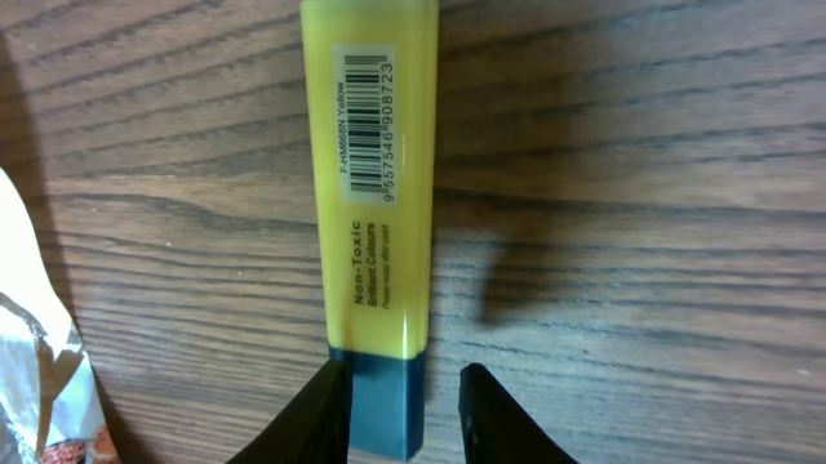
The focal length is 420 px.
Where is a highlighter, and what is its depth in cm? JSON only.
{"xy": [368, 36], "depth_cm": 7.4}
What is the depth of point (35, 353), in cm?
14.2
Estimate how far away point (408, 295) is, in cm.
8.9
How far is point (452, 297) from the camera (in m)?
0.105
